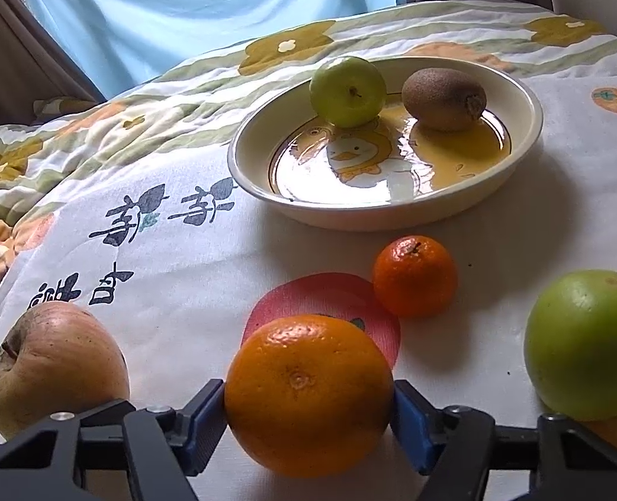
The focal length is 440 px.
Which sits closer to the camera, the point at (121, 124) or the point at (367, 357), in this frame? The point at (367, 357)
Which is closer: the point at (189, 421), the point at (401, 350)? The point at (189, 421)
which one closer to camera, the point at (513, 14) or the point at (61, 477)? The point at (61, 477)
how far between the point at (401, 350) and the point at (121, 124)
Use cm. 105 cm
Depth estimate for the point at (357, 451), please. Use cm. 12 cm
